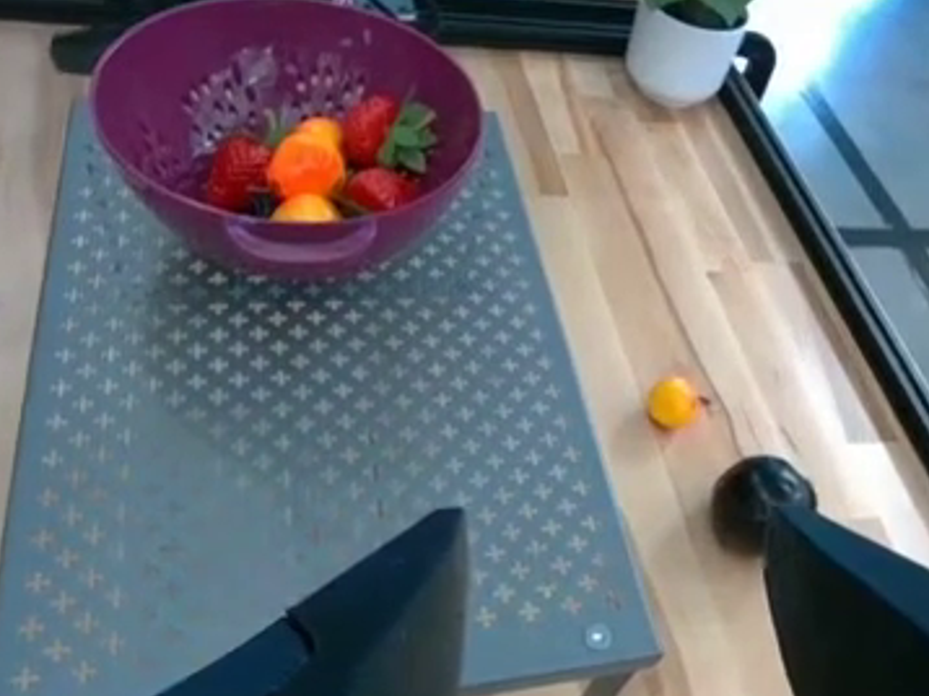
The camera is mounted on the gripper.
**how far to the small orange fruit at column 304, row 170 from gripper tips in each direction
Report lengths in millimetres. Roughly is fine. Return JSON. Use signs: + is right and down and forward.**
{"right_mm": -116, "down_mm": -24, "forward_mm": 269}

**Is the smooth round orange fruit at column 673, row 398 right of the gripper or left of it? Return JSON.**
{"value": "right"}

**How far is the colander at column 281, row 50 from the end effector fingertips in millimetres? Roughly is fine. Return JSON.**
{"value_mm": 357}

**How much more must the gripper move forward for its fingers to be level with the smooth round orange fruit at column 673, row 398 in millimetres? Roughly is fine. Return JSON.**
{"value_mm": 401}

